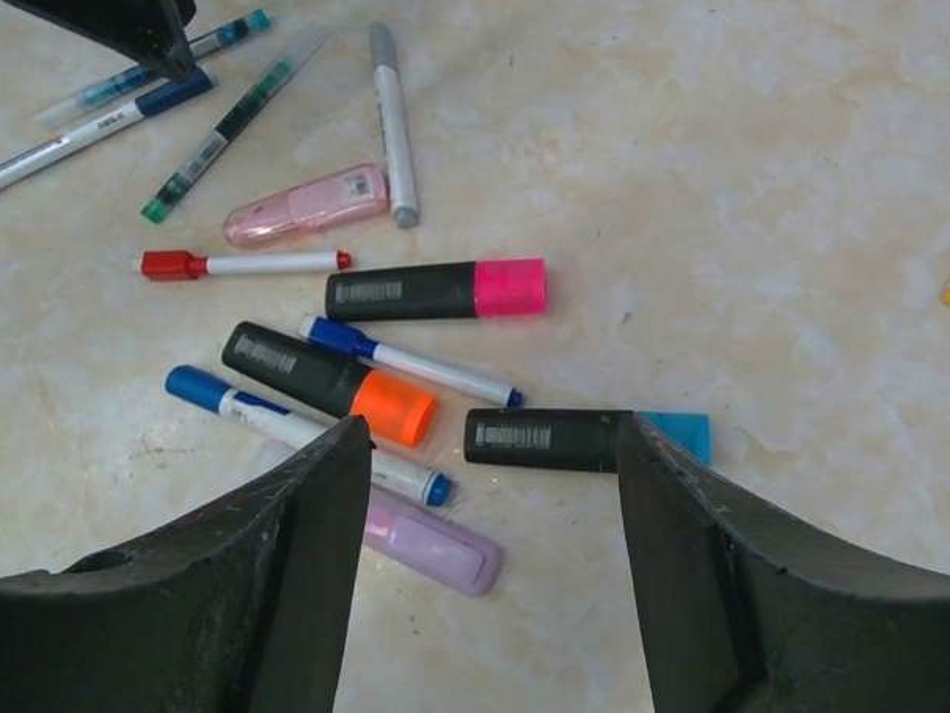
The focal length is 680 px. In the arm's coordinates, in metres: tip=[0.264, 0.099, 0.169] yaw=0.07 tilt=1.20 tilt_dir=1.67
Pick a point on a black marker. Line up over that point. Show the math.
Black marker: pixel (545, 440)
Spot straight below the gripper: (528, 504)
Offset right in the image ≈ 0.008 m
Offset up in the image ≈ 0.026 m
Image right, in the arm's axes = (cos(yaw), sin(yaw)) = (cos(0.07), sin(0.07)) = (0.998, 0.070)
Image up, in the arm's axes = (-sin(yaw), cos(yaw)) = (-0.070, 0.998)
Move = offset right × image right + offset up × image up = 0.008 × (0.998, 0.070) + 0.026 × (-0.070, 0.998) = (0.006, 0.027) m
Target = tip + move = (0.264, 0.099) + (0.006, 0.027) = (0.270, 0.126) m
Length of the move = √(0.006² + 0.027²) = 0.028 m
Lined up to begin with (within 0.02 m)? 0.028 ≥ 0.02, so no
